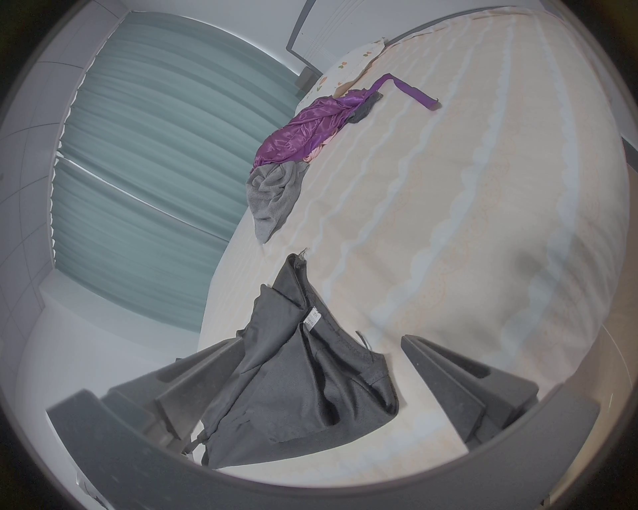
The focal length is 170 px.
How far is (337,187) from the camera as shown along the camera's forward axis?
0.868ft

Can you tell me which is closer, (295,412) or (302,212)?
(295,412)

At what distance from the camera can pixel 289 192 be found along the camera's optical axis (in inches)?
15.11

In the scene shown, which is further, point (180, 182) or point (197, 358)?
point (180, 182)

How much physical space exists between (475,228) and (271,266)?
1.089 feet

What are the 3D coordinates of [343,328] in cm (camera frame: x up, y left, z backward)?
(-6.8, -2.4, -15.4)

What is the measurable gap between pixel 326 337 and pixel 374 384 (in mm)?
66

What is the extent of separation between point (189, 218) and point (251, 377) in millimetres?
1731

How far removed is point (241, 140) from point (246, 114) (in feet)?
0.78

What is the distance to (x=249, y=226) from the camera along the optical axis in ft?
2.58

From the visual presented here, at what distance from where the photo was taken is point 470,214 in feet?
0.33

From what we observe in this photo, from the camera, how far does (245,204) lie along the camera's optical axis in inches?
60.77

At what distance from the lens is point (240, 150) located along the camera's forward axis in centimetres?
128.7

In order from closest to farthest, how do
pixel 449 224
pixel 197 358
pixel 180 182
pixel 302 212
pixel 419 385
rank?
pixel 197 358
pixel 419 385
pixel 449 224
pixel 302 212
pixel 180 182

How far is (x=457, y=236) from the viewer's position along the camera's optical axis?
0.10 meters

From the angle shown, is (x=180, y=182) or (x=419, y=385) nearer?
(x=419, y=385)

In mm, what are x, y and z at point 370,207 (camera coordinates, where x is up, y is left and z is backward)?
(55, -59, -189)

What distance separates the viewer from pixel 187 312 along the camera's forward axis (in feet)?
6.22

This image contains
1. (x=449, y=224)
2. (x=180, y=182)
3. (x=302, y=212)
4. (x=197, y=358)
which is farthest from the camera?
(x=180, y=182)

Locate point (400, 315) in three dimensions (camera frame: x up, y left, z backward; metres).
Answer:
(-0.045, -0.061, -0.117)

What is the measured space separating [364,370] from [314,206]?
0.26 metres

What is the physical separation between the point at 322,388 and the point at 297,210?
313 mm

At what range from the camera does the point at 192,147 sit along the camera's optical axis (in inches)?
43.90
